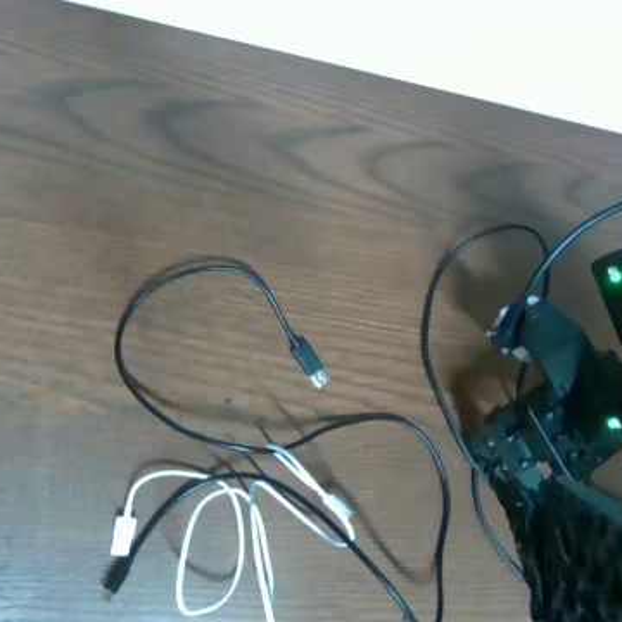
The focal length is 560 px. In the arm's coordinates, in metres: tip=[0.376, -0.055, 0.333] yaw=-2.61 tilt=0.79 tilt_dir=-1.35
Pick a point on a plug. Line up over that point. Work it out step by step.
Plug: at (308, 360)
Where the gripper would land: (112, 481)
Error right in the picture ≈ 0.151 m
Error up in the picture ≈ 0.098 m
Picture right, in the arm's axes = (cos(yaw), sin(yaw)) = (cos(-2.61), sin(-2.61)) = (-0.862, -0.507)
Picture up, in the arm's axes = (-sin(yaw), cos(yaw)) = (0.507, -0.862)
Move = error right × picture right + error up × picture up = 0.151 × (-0.862, -0.507) + 0.098 × (0.507, -0.862) = (-0.080, -0.161) m
Goal = tip + move = (0.376, -0.055) + (-0.080, -0.161) = (0.296, -0.216) m
Distance to move = √((-0.080)² + (-0.161)²) = 0.180 m
Already lined up (within 0.02 m)? 0.180 ≥ 0.02, so no
